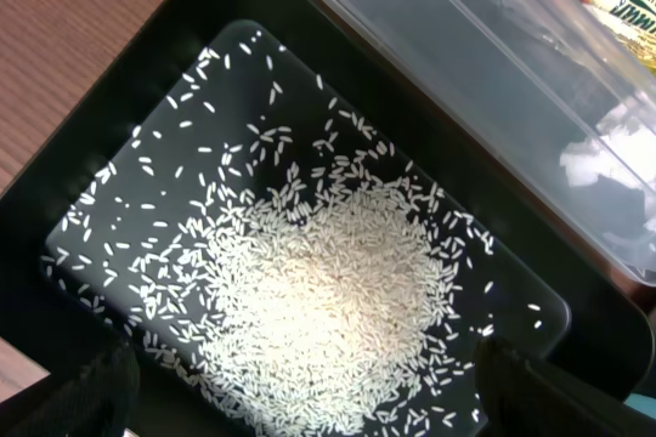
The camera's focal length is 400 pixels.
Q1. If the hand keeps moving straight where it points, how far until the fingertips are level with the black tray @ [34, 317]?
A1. 7.3 cm

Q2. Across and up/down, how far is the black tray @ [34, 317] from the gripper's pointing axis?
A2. left 12.5 cm, down 5.0 cm

